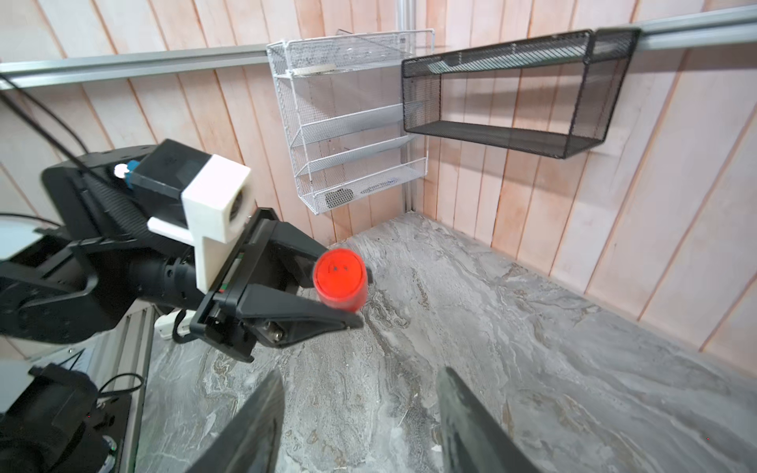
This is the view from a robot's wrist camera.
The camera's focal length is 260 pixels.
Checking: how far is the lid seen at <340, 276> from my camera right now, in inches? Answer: The depth is 6.3 inches.
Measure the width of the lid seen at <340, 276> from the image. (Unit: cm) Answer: 3.4 centimetres
